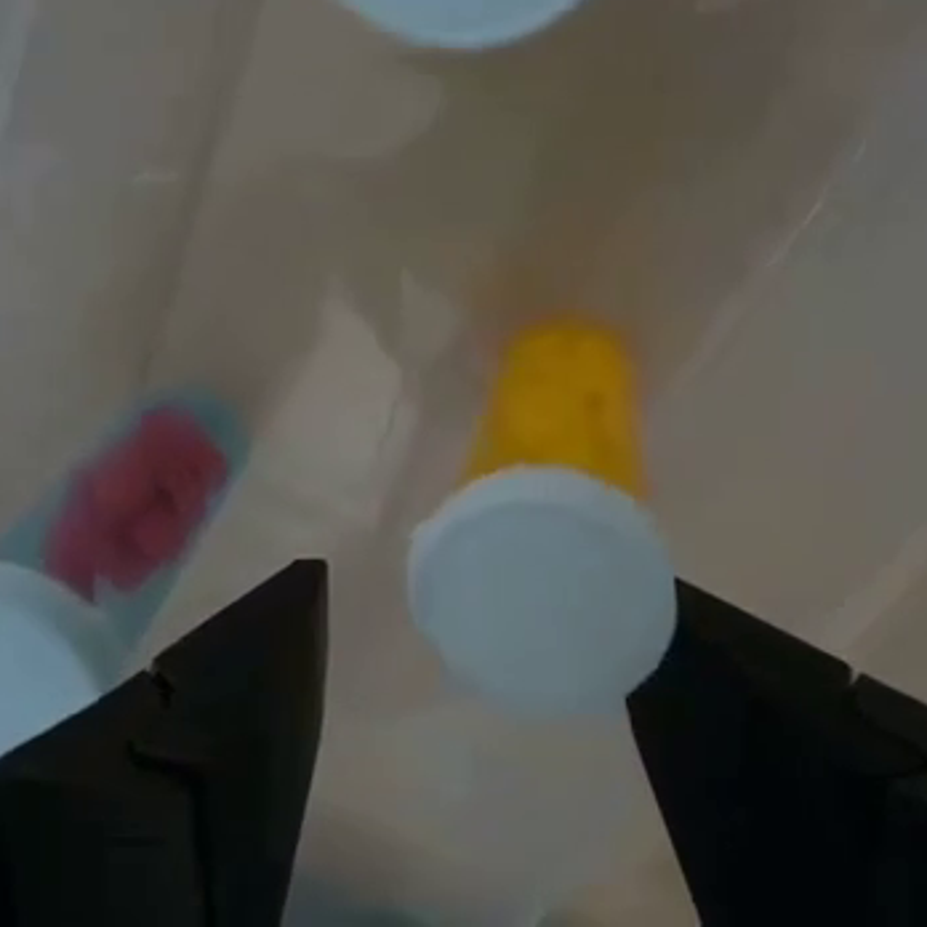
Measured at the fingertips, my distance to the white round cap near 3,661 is 59 mm.
